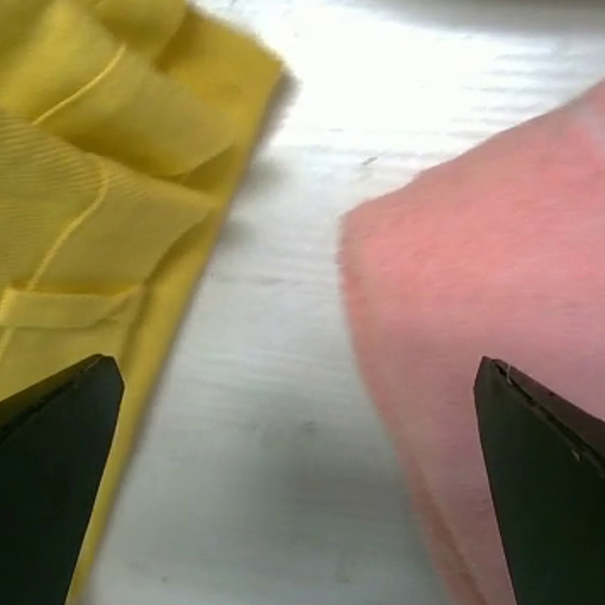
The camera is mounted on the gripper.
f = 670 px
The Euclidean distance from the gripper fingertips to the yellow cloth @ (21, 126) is 8.1 centimetres.
